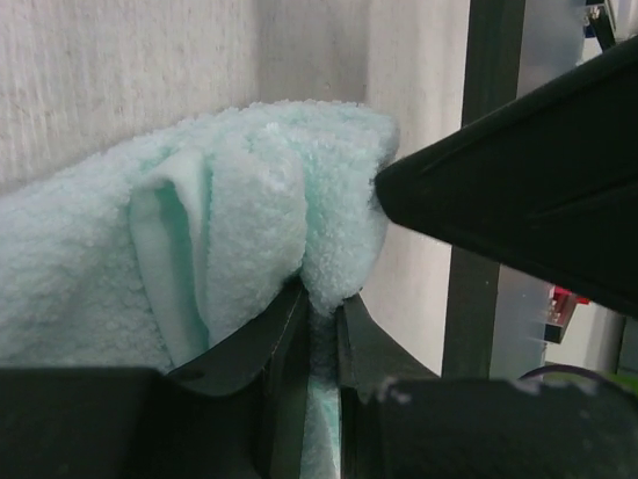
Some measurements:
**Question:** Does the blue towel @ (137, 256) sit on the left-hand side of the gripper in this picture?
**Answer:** yes

